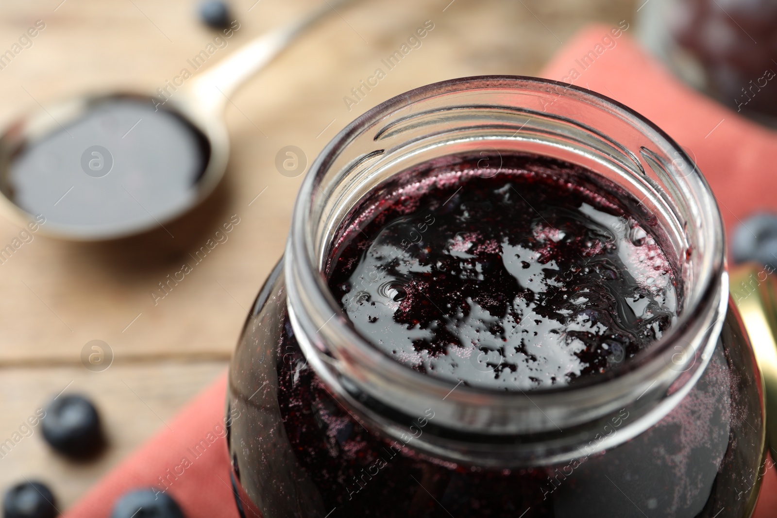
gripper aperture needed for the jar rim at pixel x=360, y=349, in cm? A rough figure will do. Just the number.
6
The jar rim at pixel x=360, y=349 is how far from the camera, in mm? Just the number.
155
